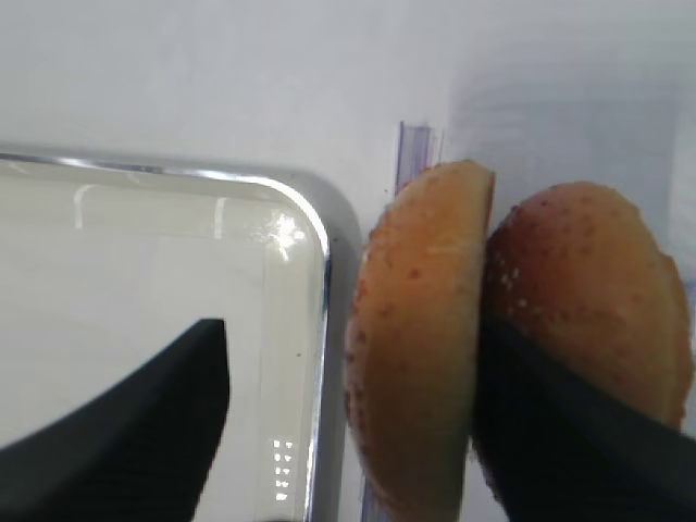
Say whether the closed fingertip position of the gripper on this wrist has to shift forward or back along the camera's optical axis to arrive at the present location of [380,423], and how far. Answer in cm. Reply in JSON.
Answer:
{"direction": "back", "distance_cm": 1.8}

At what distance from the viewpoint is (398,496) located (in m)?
0.107

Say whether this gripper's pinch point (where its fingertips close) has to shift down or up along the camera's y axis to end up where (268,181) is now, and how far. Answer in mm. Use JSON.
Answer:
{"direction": "up", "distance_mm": 47}

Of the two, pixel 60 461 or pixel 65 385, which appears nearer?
pixel 60 461

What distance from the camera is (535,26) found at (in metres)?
0.186

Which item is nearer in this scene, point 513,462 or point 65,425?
point 65,425

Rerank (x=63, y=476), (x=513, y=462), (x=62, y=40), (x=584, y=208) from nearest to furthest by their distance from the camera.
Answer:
(x=63, y=476) < (x=513, y=462) < (x=584, y=208) < (x=62, y=40)

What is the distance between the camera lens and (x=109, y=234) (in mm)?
219

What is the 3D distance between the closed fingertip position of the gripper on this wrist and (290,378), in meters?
0.100

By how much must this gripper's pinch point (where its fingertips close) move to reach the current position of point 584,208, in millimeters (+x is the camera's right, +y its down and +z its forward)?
(55, -34, 3)

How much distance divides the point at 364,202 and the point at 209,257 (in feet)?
0.219

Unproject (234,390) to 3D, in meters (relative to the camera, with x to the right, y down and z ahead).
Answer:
(-0.048, 0.061, 0.220)

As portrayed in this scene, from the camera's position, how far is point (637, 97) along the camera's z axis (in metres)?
0.184

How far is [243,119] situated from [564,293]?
0.459ft

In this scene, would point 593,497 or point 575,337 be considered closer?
point 593,497

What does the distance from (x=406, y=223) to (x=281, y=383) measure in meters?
0.127

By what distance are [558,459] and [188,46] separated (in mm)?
190

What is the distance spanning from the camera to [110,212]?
0.712 ft

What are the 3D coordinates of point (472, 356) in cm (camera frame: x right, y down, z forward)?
(2.3, 2.1, 10.0)

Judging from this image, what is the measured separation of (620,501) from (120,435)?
0.207ft

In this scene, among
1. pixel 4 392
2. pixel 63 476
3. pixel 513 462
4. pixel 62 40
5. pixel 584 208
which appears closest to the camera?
pixel 63 476

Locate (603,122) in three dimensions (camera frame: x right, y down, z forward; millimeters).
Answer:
(88, -42, 187)

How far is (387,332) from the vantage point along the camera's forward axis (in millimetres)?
103

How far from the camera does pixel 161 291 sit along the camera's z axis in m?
0.219

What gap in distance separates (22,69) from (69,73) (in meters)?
0.021

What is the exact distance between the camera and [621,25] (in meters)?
0.182

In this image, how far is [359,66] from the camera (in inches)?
7.76
